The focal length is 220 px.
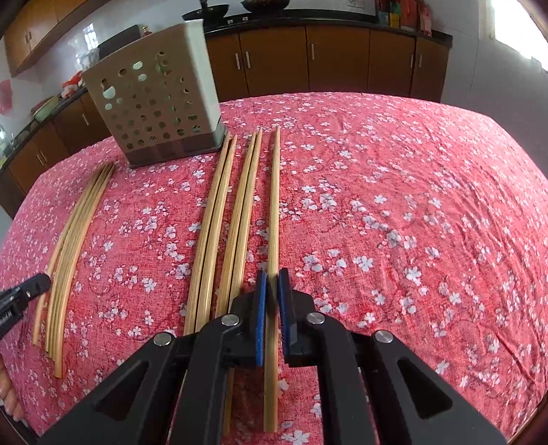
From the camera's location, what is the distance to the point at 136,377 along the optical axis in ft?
0.152

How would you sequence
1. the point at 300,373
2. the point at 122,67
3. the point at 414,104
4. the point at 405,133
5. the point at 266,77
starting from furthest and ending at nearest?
the point at 266,77 > the point at 414,104 > the point at 405,133 > the point at 122,67 > the point at 300,373

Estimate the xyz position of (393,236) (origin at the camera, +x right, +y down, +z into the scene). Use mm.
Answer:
(82, 10, 136)

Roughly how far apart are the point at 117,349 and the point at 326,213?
0.178 meters

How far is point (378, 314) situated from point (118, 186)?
27.8 cm

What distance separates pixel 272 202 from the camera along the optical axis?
16.2 cm

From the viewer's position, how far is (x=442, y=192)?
158 millimetres

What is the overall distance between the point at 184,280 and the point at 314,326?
0.310ft

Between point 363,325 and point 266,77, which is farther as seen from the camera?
point 266,77

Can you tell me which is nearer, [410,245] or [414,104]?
[410,245]

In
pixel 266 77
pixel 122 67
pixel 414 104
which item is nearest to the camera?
pixel 122 67

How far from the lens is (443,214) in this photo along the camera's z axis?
0.469ft

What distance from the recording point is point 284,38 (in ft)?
2.941

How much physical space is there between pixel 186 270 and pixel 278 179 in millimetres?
100

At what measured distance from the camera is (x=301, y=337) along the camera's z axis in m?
0.071

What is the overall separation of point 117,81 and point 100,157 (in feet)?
0.639

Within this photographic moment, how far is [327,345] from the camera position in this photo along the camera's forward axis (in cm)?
6.2

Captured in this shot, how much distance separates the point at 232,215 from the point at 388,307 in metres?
0.120

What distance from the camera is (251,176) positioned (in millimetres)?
179

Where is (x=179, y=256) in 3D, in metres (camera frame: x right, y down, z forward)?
(-0.066, 0.024, 0.144)

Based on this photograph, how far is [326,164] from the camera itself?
189 millimetres

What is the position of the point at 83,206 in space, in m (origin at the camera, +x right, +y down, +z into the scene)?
(-0.230, -0.019, 0.192)

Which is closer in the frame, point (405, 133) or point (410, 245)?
point (410, 245)
